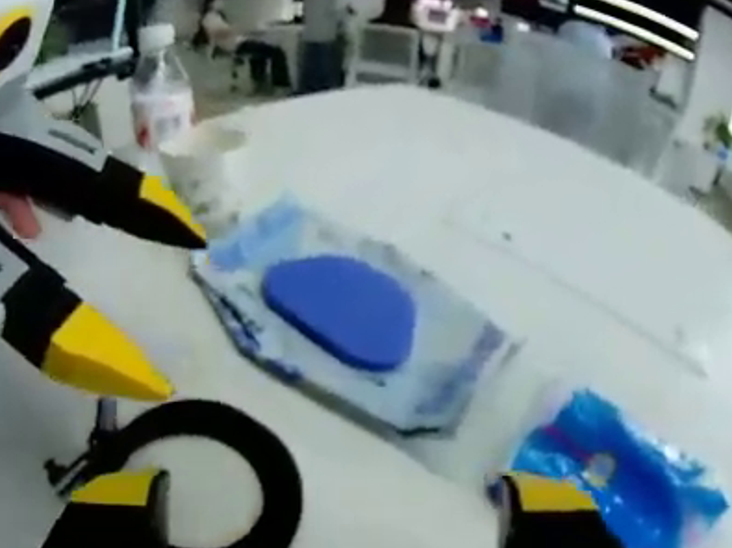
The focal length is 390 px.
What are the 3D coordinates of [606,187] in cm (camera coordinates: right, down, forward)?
(40.4, -15.0, 55.8)

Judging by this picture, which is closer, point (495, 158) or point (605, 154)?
point (495, 158)

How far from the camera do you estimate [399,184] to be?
1.411ft

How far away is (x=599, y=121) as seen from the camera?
2.935 feet

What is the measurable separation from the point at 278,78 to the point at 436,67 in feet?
5.426

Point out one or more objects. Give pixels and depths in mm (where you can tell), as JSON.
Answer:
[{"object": "long white power strip", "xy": [586, 289], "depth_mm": 315}, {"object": "plastic bottle", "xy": [158, 84], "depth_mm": 277}, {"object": "paper cup", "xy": [202, 169], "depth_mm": 257}, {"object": "black coiled cable", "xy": [208, 493]}, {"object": "crumpled blue packet", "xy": [623, 474], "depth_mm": 156}]

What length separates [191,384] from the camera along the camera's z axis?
0.649 feet

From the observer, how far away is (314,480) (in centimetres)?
16.5

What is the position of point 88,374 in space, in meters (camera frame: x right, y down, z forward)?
(-0.081, 0.028, 0.091)

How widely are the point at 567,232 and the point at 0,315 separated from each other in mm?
464

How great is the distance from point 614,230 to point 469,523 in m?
0.418

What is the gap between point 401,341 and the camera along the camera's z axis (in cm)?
22.7

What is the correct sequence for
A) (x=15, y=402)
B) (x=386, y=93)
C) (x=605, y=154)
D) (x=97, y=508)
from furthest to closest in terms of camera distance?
(x=605, y=154) → (x=386, y=93) → (x=15, y=402) → (x=97, y=508)

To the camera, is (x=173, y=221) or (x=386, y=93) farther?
(x=386, y=93)

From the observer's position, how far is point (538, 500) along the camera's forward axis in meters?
0.087

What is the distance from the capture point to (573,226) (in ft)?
1.343

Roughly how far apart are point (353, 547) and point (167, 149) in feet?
1.000

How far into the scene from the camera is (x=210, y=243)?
0.273 m
